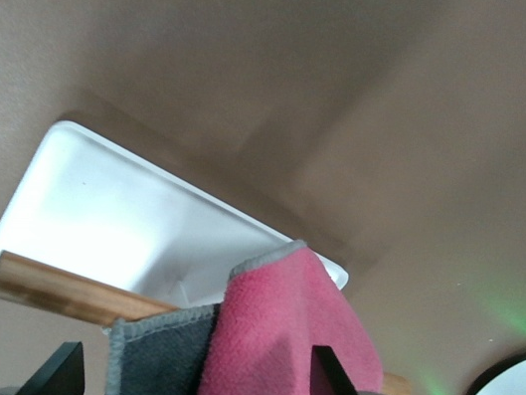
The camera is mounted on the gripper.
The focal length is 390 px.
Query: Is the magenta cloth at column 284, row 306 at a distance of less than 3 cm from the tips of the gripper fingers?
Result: no
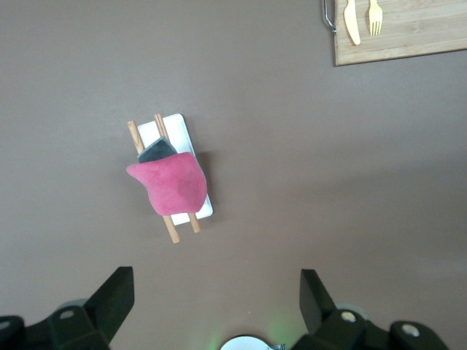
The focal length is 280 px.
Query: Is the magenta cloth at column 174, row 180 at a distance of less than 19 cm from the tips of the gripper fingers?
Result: no
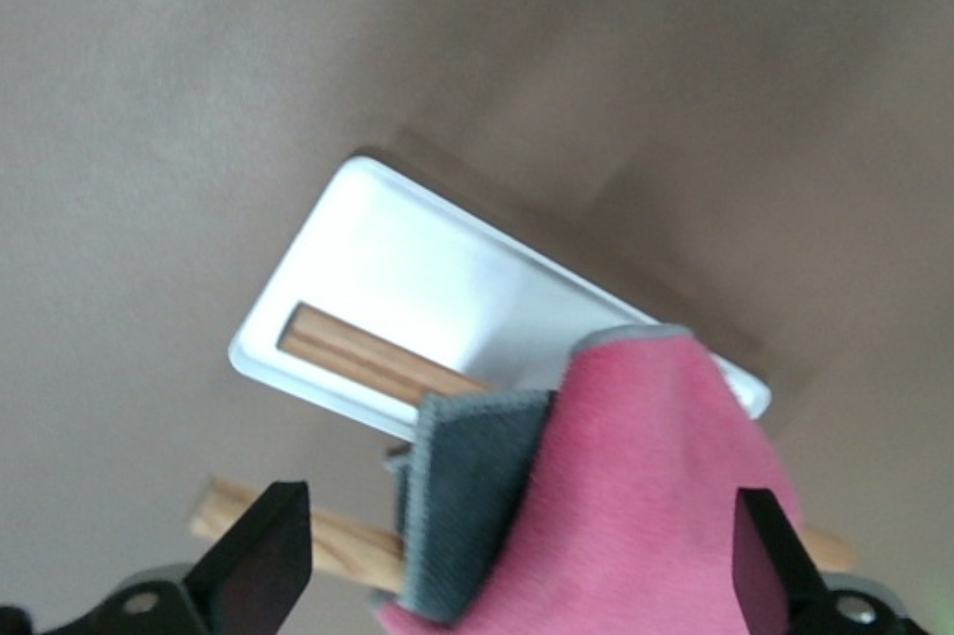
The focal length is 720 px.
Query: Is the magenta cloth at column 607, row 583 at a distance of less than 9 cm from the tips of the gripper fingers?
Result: yes
